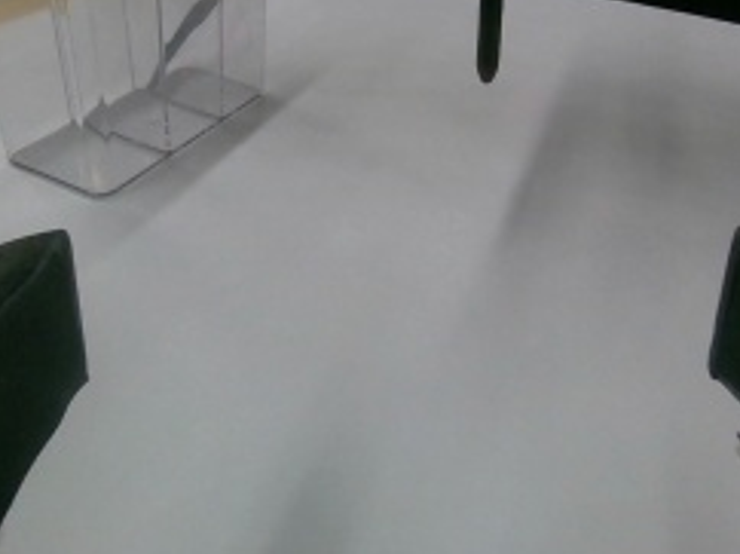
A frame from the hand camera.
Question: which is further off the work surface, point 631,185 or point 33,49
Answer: point 33,49

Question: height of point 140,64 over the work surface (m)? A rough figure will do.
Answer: 0.05 meters

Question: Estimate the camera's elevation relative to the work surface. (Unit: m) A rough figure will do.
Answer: 0.16 meters

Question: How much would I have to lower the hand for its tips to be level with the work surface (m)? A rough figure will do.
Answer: 0.09 meters

